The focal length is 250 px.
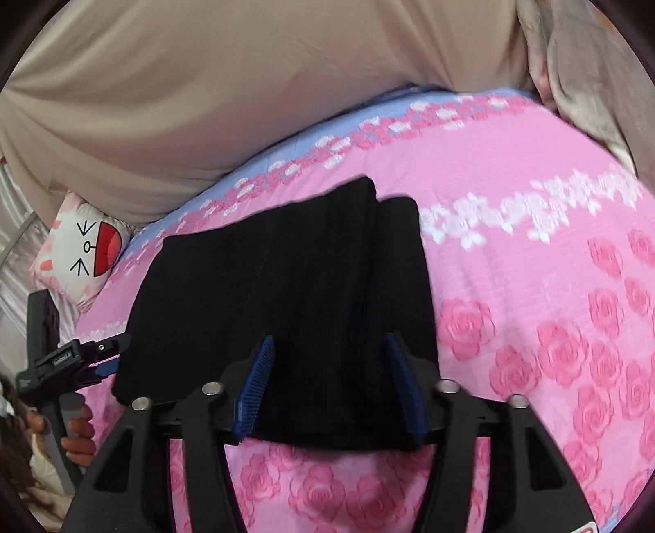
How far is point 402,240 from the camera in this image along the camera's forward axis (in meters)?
0.172

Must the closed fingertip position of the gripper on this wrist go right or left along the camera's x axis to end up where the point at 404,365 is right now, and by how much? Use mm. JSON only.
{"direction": "right", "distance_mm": 27}

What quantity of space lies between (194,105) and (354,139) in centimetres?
31.0

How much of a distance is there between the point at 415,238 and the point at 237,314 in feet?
0.456

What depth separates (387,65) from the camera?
1.104ft

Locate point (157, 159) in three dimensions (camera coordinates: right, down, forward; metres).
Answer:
(-0.398, -0.271, 0.445)

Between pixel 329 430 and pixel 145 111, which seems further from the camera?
pixel 145 111

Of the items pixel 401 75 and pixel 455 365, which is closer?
pixel 455 365

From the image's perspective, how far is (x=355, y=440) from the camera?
10.7cm

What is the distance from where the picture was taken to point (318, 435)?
0.111 metres

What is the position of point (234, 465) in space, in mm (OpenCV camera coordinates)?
(-62, 125, 124)

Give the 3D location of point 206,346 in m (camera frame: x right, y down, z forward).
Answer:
(-0.088, 0.051, 0.162)

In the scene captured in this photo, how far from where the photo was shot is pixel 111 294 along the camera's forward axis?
19.56 inches

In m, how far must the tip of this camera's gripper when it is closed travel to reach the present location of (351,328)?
0.016

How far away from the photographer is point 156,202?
595 millimetres

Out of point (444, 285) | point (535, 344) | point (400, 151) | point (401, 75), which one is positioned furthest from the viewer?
point (401, 75)

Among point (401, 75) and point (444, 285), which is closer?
point (444, 285)

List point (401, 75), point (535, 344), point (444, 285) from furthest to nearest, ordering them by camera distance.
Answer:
point (401, 75), point (444, 285), point (535, 344)

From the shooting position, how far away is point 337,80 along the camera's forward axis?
360 millimetres

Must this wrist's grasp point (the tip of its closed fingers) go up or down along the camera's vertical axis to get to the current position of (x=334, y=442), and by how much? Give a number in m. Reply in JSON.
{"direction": "down", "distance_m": 0.049}

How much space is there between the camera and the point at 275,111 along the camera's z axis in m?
0.399

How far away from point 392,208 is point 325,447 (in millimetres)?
176

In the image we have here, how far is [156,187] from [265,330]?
25.26 inches

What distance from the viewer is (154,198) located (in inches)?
22.71

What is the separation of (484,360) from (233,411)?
0.124 m

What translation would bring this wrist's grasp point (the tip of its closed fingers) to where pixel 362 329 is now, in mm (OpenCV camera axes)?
(18, -7, 8)

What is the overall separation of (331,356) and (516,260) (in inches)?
5.48
